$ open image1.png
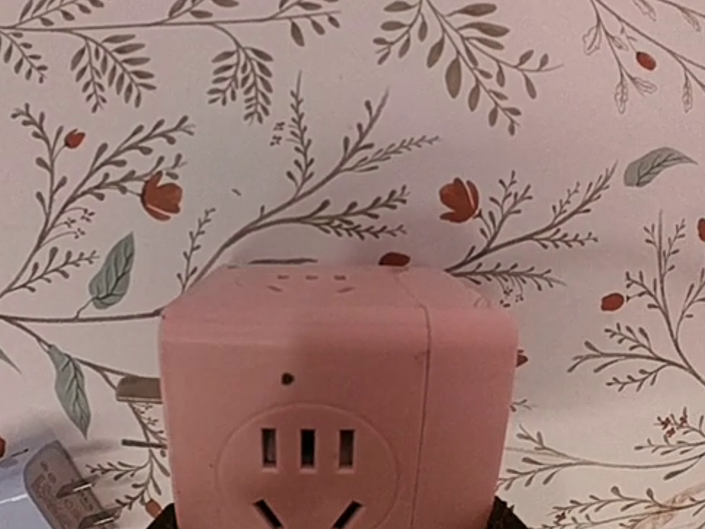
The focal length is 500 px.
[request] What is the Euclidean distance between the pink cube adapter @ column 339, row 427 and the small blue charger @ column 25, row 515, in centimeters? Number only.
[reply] 10.9
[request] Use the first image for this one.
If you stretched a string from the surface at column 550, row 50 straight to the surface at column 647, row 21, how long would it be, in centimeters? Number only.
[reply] 4.2
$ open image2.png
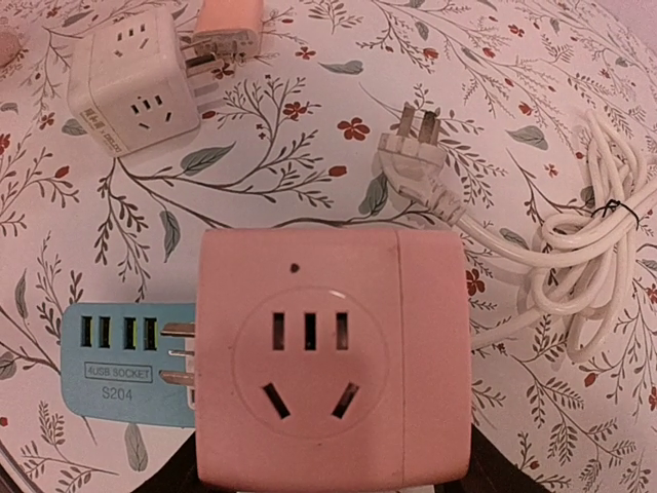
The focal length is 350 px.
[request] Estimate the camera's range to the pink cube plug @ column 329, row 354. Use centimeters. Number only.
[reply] 6.6
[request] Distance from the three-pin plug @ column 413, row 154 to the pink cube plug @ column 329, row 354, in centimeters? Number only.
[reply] 11.4
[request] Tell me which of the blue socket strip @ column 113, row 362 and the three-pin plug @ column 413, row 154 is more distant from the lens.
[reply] three-pin plug
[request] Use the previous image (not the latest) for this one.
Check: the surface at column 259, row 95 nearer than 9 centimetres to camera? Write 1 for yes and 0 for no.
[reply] 0
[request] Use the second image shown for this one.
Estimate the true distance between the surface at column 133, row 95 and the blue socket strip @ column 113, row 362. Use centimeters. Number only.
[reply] 11.7
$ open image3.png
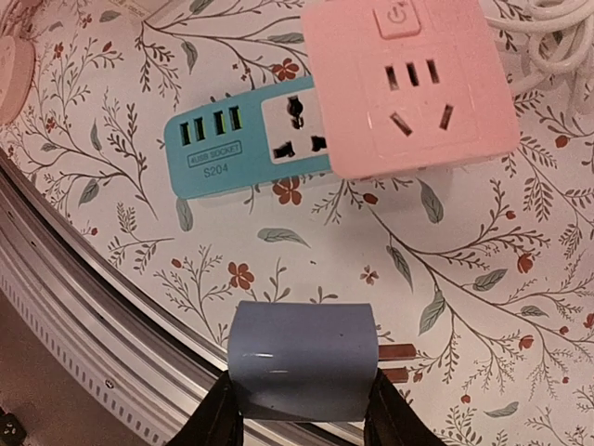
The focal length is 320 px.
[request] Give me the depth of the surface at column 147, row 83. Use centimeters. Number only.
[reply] 19.9
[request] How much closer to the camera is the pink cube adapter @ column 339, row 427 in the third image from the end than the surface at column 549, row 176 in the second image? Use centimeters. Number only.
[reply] 11.8
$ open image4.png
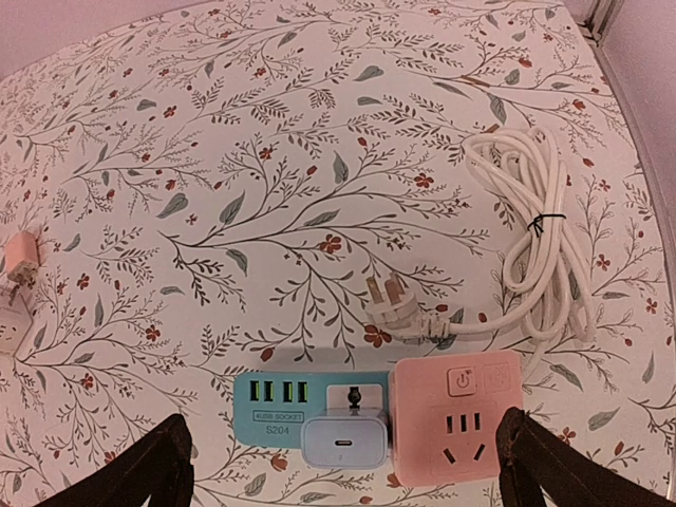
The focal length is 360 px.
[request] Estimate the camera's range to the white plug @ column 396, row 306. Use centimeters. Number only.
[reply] 21.9
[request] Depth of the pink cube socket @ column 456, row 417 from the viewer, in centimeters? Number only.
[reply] 13.9
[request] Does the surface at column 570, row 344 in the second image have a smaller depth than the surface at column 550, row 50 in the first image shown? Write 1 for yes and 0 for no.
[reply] 0
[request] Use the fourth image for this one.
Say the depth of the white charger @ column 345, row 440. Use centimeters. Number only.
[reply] 15.8
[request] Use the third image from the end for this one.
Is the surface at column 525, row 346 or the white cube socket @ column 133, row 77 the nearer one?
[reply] white cube socket @ column 133, row 77
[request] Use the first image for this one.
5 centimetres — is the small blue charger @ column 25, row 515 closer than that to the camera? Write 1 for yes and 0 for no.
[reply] 0
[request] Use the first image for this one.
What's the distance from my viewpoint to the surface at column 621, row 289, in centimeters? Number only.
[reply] 14.0
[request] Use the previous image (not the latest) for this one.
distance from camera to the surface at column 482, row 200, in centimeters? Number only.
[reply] 16.1
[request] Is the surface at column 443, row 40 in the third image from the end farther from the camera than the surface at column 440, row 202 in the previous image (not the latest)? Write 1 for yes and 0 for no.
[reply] 1
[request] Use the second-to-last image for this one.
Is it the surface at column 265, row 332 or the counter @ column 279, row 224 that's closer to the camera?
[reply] surface at column 265, row 332
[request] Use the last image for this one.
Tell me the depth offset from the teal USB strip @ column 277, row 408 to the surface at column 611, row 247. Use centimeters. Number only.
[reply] 3.7
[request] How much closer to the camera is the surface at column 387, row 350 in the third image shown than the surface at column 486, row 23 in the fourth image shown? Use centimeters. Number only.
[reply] 23.7
